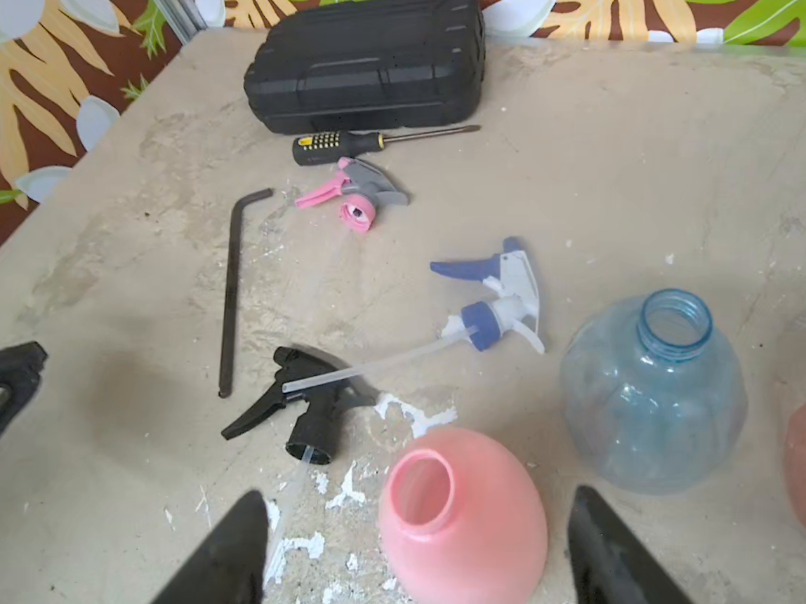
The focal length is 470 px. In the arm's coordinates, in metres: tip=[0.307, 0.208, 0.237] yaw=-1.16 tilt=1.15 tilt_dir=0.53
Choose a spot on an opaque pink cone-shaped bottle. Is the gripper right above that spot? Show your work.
Opaque pink cone-shaped bottle: pixel (461, 508)
Spot straight below the gripper: (496, 582)
Offset right in the picture ≈ -0.005 m
Offset up in the picture ≈ 0.018 m
Picture right, in the arm's axes = (cos(yaw), sin(yaw)) = (cos(-1.16), sin(-1.16)) = (0.399, -0.917)
Picture up, in the arm's axes = (-sin(yaw), cos(yaw)) = (0.917, 0.399)
Move = offset right · picture right + offset up · picture up = -0.005 · (0.399, -0.917) + 0.018 · (0.917, 0.399) = (0.015, 0.012) m
Goal = tip + move = (0.307, 0.208) + (0.015, 0.012) = (0.322, 0.220) m
Length of the move = √(0.015² + 0.012²) = 0.019 m
Lined up (within 0.02 m)? 0.019 < 0.02, so yes
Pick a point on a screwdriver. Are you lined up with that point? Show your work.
Screwdriver: pixel (321, 149)
Spot straight below the gripper: (496, 582)
Offset right in the picture ≈ -0.149 m
Offset up in the picture ≈ 0.349 m
Picture right, in the arm's axes = (cos(yaw), sin(yaw)) = (cos(-1.16), sin(-1.16)) = (0.399, -0.917)
Picture up, in the arm's axes = (-sin(yaw), cos(yaw)) = (0.917, 0.399)
Move = offset right · picture right + offset up · picture up = -0.149 · (0.399, -0.917) + 0.349 · (0.917, 0.399) = (0.261, 0.276) m
Goal = tip + move = (0.307, 0.208) + (0.261, 0.276) = (0.568, 0.484) m
Length of the move = √(0.261² + 0.276²) = 0.380 m
Lined up (within 0.02 m)? 0.380 ≥ 0.02, so no
